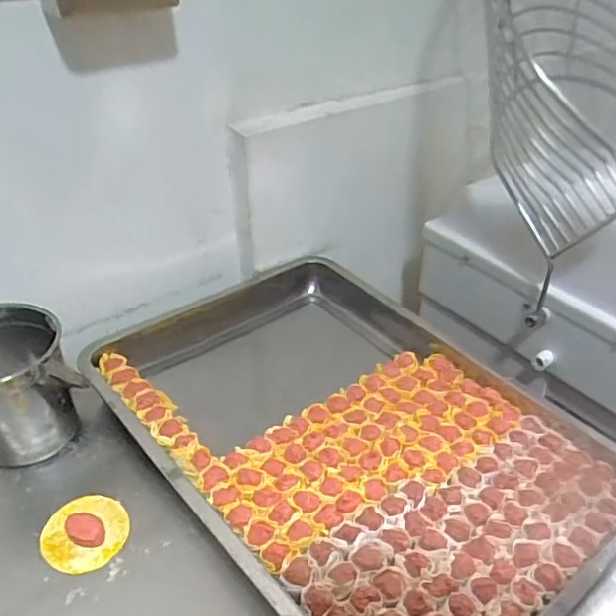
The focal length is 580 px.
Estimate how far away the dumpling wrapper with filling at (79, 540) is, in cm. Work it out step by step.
Edge pixels: (39, 536), (130, 536)
Real size ≈ 9.1 cm
Size in the image = 130 - 39 = 91 px
Depth = focal length * real size / size in the image = 580 * 9.1 / 91 = 58.0 cm
